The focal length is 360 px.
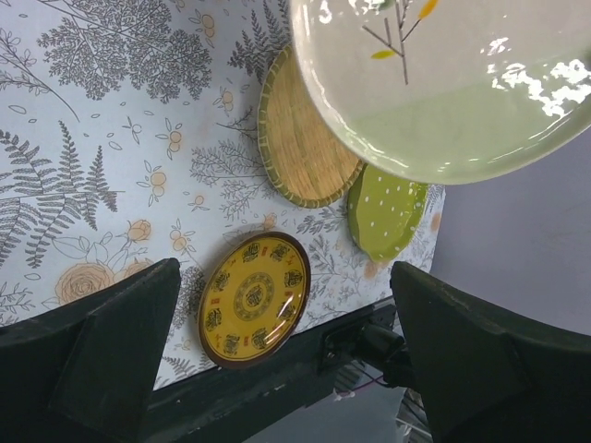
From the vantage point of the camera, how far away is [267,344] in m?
0.412

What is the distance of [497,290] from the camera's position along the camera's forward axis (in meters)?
0.693

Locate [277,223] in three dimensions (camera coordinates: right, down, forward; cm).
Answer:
(-1.2, -0.1, 39.6)

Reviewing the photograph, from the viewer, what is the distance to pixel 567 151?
0.595 meters

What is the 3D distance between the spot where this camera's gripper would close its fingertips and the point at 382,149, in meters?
0.126

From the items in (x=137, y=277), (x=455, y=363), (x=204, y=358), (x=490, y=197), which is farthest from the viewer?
(x=490, y=197)

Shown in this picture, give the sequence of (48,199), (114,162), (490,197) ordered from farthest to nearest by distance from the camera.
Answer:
1. (490,197)
2. (114,162)
3. (48,199)

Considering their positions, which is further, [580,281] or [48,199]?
[580,281]

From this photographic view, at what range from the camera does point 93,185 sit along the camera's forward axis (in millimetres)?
257

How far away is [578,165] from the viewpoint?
58.7 centimetres

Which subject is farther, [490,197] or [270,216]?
[490,197]

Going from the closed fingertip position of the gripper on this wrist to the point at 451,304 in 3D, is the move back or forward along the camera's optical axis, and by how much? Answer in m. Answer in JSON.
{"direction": "back", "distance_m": 0.053}

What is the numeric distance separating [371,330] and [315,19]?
1.528 ft

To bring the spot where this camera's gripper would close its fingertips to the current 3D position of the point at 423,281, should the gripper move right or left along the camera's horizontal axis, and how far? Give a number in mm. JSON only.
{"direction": "right", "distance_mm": 45}

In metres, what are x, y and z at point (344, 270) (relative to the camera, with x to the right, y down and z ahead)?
(0.080, 0.065, 0.511)

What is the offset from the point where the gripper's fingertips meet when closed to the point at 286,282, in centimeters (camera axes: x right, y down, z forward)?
(0.0, 4.9, 27.2)

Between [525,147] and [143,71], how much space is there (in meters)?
0.270

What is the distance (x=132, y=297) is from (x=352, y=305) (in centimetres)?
47.6

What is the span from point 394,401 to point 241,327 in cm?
53.8

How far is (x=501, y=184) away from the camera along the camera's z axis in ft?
2.188

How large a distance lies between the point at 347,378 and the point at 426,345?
52.2cm

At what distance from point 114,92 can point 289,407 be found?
0.438m

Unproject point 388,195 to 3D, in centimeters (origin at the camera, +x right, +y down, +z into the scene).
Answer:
(14.6, -4.4, 53.0)

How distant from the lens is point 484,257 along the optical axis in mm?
702

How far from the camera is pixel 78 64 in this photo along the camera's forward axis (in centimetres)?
23.4

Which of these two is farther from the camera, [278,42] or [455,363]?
[278,42]

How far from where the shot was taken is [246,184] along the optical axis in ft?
1.157
